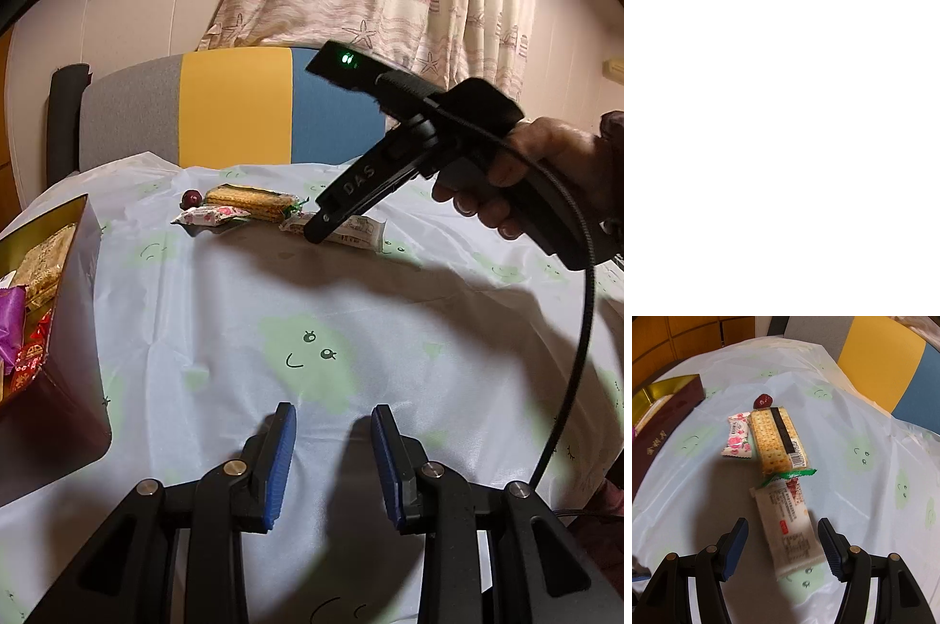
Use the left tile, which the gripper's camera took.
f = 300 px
The picture puts pixel (x=229, y=134) at a depth of 0.786m.
The picture puts pixel (x=377, y=155) at a depth of 0.131m.
Seen from the camera, the white packet at (x=358, y=228) lies at a depth of 0.234m.
distance from pixel (x=229, y=134) to the white packet at (x=358, y=228) is roughly 0.796m
The distance from the camera to pixel (x=483, y=362) is 0.151m.
The range from the camera to pixel (x=375, y=83) is 0.122m.
